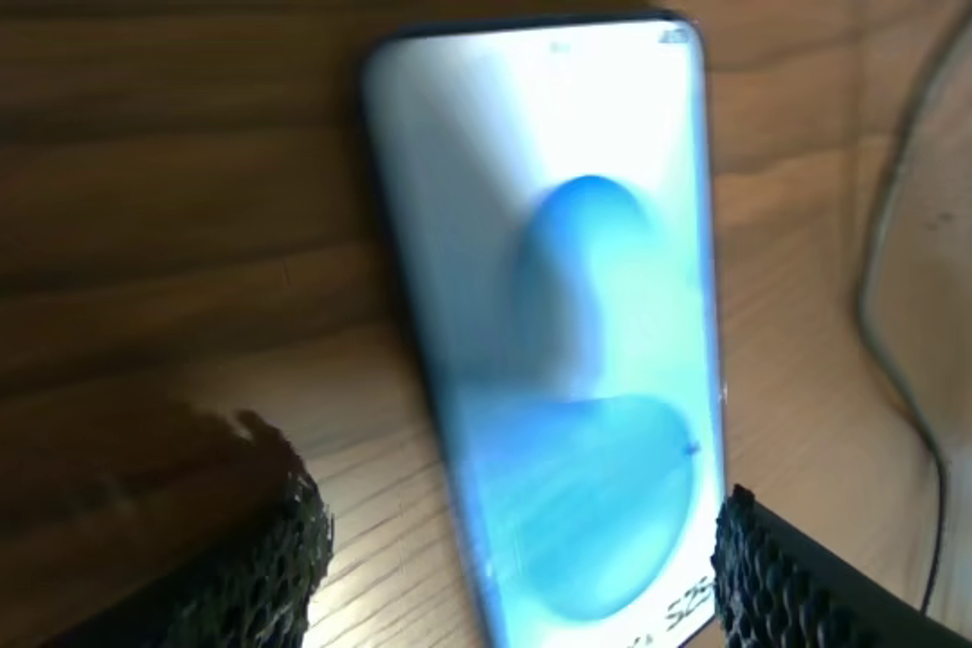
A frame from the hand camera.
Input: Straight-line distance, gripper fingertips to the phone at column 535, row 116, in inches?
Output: 3
